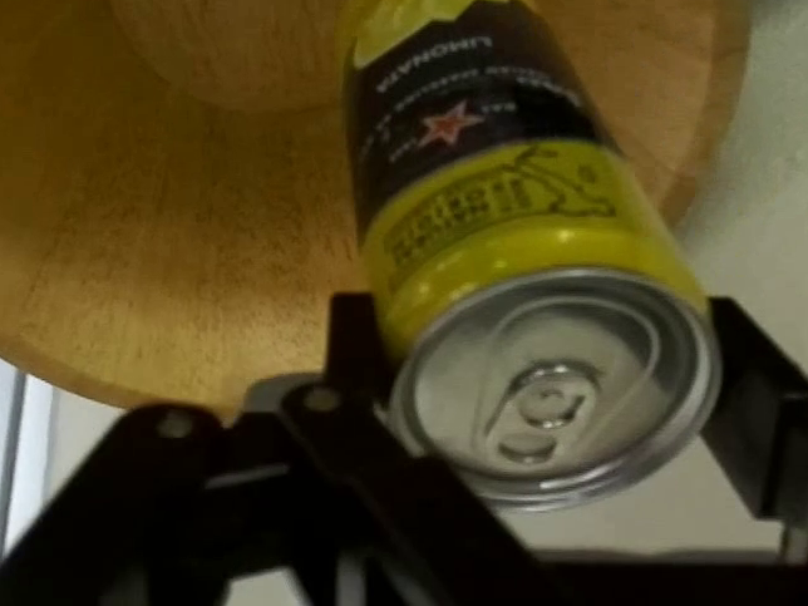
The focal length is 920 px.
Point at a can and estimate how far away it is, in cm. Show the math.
Position in the image: (491, 134)
Endpoints: (360, 255), (644, 193)
Apparent size = √((644 − 360)² + (255 − 193)²) = 291 px
Real size ≈ 4.9 cm
Depth = focal length × real size ÷ apparent size = 920 × 4.9 ÷ 291 = 15.5 cm
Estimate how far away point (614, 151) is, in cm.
16.4
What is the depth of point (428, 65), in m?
0.176
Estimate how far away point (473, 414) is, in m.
0.147
